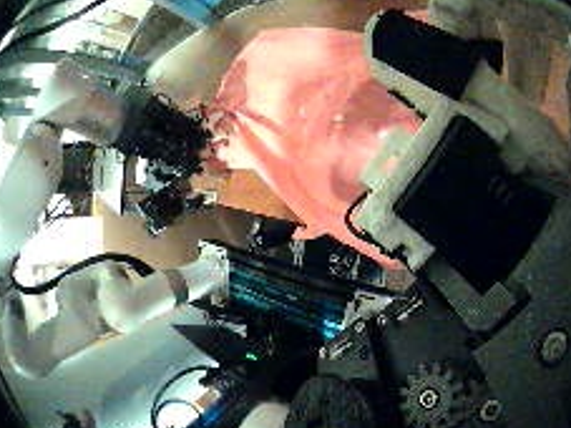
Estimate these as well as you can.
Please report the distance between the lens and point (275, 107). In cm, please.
35.2 cm.
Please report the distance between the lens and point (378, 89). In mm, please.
256 mm.
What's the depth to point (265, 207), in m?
0.380 m.
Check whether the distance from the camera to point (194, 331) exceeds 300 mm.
Yep.
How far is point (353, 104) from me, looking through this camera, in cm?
27.8 cm.
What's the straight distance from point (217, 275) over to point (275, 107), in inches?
17.6 in.
